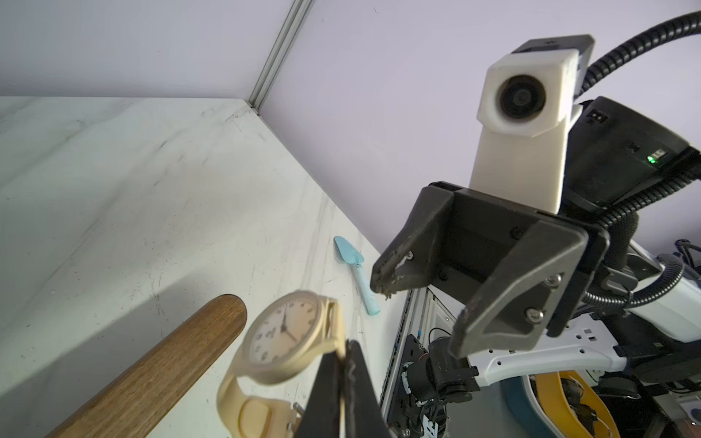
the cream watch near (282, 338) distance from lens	0.081 m
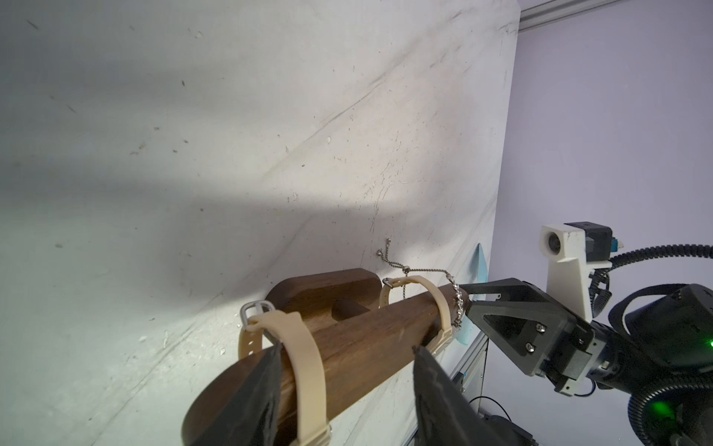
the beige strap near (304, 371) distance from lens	0.103 m
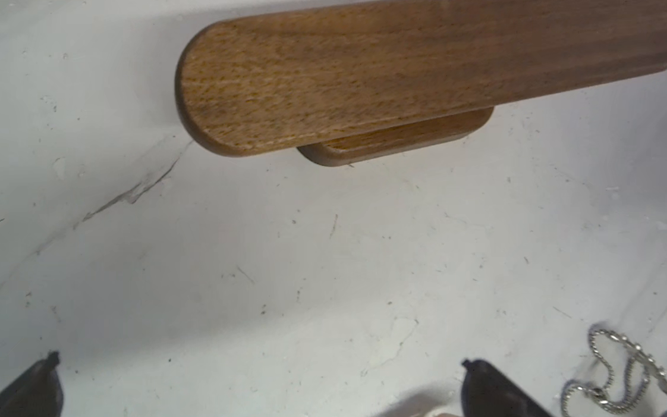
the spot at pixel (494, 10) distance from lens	0.179 m
